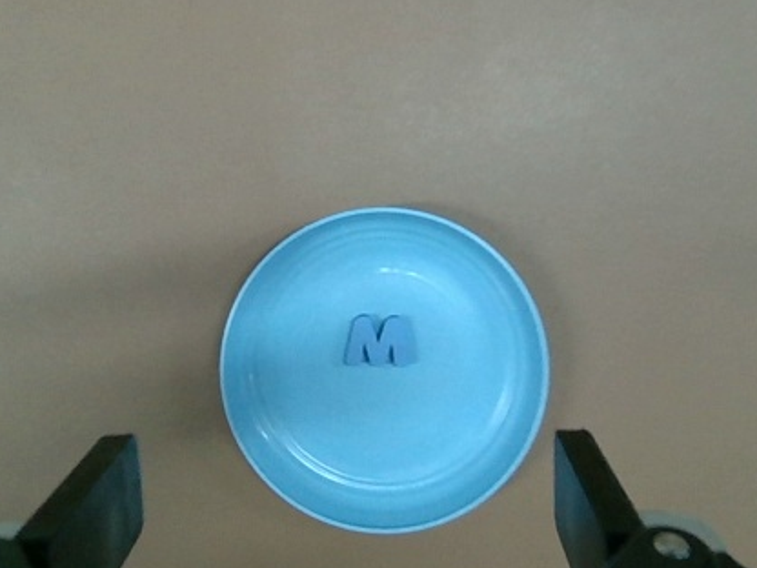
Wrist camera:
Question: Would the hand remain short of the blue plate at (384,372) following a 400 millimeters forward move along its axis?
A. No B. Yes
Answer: A

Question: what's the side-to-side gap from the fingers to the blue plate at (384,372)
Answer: 7 millimeters to the right

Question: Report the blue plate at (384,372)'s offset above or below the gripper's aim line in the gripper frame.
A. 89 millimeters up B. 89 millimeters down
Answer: B

